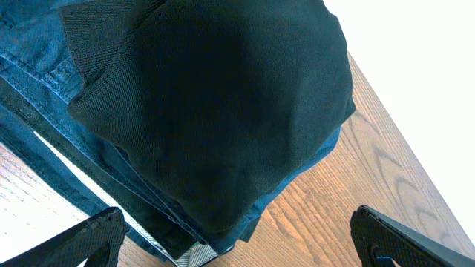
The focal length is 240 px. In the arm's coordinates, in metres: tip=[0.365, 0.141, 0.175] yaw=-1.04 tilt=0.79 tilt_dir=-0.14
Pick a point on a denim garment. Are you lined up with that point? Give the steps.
Denim garment: pixel (38, 70)
Where the gripper would land if lowered straight down: (171, 195)
Error right in the image: about -0.079 m
Error up in the image: about 0.072 m
Image right, in the arm's axes = (cos(yaw), sin(yaw)) = (cos(-1.04), sin(-1.04)) = (0.506, -0.862)
Image up, in the arm's axes = (-sin(yaw), cos(yaw)) = (0.862, 0.506)
Move = error right * image right + error up * image up = -0.079 * (0.506, -0.862) + 0.072 * (0.862, 0.506) = (0.022, 0.105) m
Goal = tip + move = (0.365, 0.141) + (0.022, 0.105) = (0.387, 0.246) m
Length of the move = sqrt(0.022^2 + 0.105^2) = 0.107 m
Lined up (within 0.02 m)? 0.107 >= 0.02, so no
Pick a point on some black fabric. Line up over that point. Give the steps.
Black fabric: pixel (215, 95)
Where the gripper would land if lowered straight down: (171, 195)
Error right in the image: about 0.018 m
Error up in the image: about 0.068 m
Image right, in the arm's axes = (cos(yaw), sin(yaw)) = (cos(-1.04), sin(-1.04)) = (0.506, -0.862)
Image up, in the arm's axes = (-sin(yaw), cos(yaw)) = (0.862, 0.506)
Move = error right * image right + error up * image up = 0.018 * (0.506, -0.862) + 0.068 * (0.862, 0.506) = (0.068, 0.019) m
Goal = tip + move = (0.365, 0.141) + (0.068, 0.019) = (0.433, 0.160) m
Length of the move = sqrt(0.068^2 + 0.019^2) = 0.071 m
Lined up already (within 0.02 m)? 0.071 >= 0.02, so no
